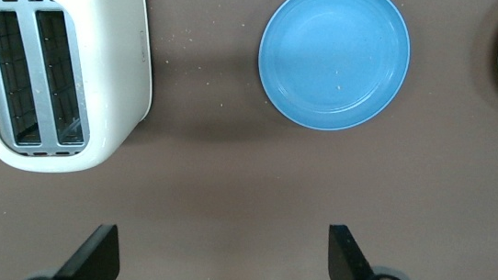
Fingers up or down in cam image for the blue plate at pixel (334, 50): Up
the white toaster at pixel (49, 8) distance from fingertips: 26.0 cm
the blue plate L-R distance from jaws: 12.8 cm right
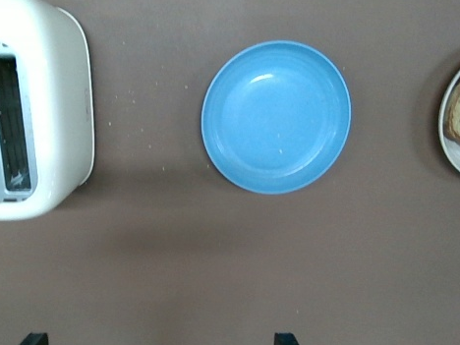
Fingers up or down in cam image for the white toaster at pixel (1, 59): Up
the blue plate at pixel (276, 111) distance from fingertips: 41.5 cm
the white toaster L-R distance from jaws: 16.6 cm left
